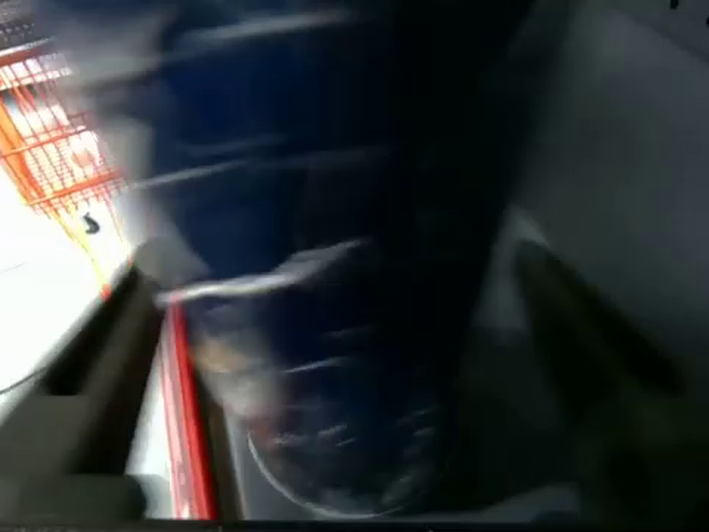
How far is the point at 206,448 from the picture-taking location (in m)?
0.16

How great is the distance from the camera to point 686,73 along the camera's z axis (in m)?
0.29

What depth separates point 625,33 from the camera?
0.32 metres

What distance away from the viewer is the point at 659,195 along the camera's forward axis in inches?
9.39

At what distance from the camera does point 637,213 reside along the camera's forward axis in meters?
0.23
